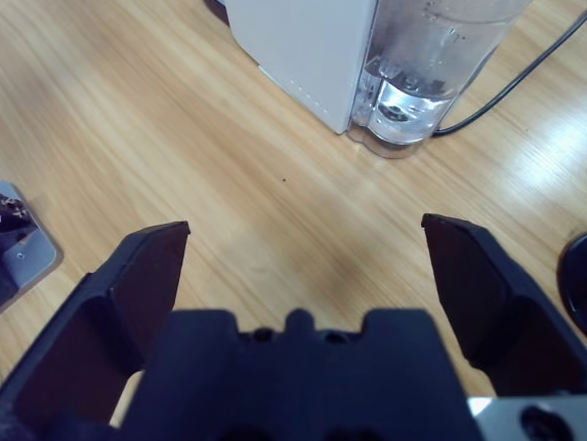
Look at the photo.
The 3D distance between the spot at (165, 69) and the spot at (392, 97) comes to 25.5cm.
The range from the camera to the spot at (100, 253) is 27.4cm.
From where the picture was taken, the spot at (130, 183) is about 30.0cm away.
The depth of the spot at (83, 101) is 33.6cm.
